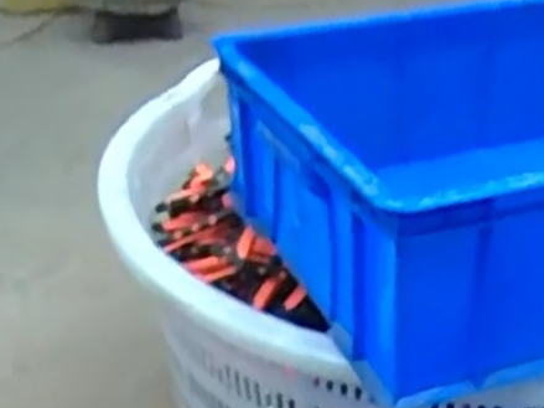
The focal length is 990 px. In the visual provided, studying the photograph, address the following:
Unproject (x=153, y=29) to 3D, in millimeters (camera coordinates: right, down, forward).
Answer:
(-217, -320, 1824)

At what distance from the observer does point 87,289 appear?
128.1 cm

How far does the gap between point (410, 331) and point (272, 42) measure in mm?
294

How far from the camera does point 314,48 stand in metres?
0.79

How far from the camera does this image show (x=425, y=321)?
1.896 feet

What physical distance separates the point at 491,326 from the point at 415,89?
0.983ft

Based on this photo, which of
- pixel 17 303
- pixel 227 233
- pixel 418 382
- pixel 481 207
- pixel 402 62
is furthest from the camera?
pixel 17 303

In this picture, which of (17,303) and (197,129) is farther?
(17,303)

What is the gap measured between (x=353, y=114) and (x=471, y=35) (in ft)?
0.46

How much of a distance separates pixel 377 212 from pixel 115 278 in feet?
2.55

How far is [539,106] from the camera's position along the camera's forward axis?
2.953ft

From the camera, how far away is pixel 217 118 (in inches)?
41.95

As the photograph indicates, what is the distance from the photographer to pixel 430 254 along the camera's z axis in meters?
0.55

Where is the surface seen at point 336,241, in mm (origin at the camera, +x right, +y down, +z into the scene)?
(41, 24, 629)

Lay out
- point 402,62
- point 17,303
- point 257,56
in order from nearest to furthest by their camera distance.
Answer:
point 257,56 → point 402,62 → point 17,303

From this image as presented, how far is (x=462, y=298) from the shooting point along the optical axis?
22.55 inches

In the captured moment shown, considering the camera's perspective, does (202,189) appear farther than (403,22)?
Yes

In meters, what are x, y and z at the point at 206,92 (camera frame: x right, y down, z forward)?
(-0.067, -0.115, 1.020)

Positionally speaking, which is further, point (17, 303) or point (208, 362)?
point (17, 303)

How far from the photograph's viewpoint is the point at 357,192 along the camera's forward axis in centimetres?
57.1

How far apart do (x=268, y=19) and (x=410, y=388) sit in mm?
1701

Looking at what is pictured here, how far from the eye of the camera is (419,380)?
597 mm

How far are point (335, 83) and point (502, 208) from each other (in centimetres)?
26.8
